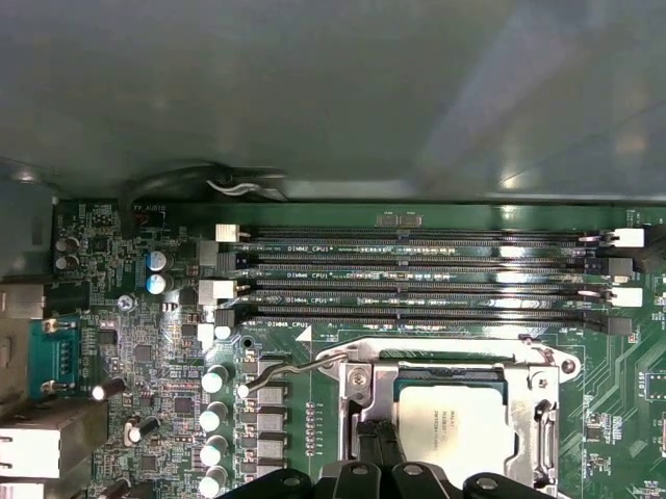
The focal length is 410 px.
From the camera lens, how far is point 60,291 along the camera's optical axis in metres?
0.152

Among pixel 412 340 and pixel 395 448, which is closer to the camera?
pixel 395 448

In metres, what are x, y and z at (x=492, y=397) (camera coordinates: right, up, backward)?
(0.060, -0.054, -0.154)

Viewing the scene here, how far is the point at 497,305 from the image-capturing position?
159mm

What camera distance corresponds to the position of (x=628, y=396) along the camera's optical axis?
159 mm

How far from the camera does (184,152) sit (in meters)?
0.106

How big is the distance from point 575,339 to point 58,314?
0.197m

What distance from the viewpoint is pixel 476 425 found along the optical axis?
15.4 centimetres

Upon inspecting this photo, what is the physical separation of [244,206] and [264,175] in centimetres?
3.3

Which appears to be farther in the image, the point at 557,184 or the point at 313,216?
the point at 313,216

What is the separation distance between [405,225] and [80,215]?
132 mm

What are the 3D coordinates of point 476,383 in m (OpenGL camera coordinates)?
(0.054, -0.049, -0.155)

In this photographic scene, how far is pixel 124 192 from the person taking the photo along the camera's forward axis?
128 mm

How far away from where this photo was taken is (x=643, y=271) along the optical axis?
14.0 centimetres

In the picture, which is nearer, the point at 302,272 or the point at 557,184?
the point at 557,184

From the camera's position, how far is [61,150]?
10.3 cm

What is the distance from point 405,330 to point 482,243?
4.5cm

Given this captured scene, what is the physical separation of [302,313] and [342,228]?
37mm

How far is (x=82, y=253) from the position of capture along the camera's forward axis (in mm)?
168

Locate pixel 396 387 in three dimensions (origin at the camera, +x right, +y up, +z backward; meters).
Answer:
(0.024, -0.050, -0.156)

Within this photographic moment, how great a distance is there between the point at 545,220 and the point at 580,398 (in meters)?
0.071
